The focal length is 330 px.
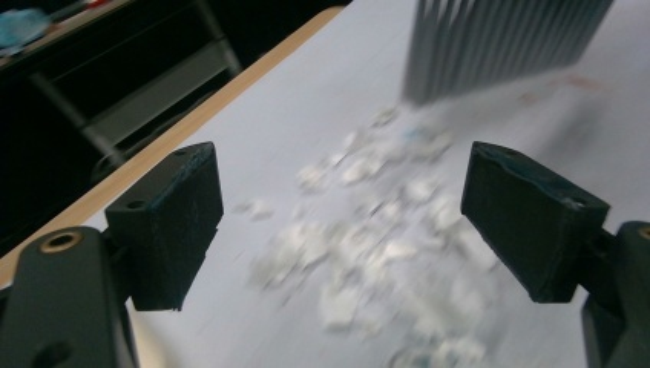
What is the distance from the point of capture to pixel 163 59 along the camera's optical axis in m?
1.571

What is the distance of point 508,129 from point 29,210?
1.824 m

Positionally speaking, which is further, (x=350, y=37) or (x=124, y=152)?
(x=124, y=152)

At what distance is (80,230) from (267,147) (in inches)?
11.51

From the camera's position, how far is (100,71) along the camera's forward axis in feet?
4.584

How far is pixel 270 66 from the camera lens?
54.6 centimetres

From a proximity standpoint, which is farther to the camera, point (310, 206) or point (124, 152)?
point (124, 152)

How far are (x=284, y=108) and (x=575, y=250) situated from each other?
0.369 metres

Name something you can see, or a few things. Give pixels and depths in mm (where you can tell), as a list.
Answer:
- scraps (361, 230): 245 mm
- grey bristles (497, 39)

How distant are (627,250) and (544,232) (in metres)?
0.014

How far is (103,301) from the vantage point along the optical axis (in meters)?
0.052

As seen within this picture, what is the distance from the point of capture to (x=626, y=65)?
288mm

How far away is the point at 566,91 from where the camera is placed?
287mm

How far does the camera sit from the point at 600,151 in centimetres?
23.5

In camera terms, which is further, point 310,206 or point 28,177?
point 28,177

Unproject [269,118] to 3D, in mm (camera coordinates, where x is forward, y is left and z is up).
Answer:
(399, 67, 79)

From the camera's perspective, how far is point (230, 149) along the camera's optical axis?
0.376 m

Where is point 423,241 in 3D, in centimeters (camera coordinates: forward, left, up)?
(22.5, -6.7, -3.9)
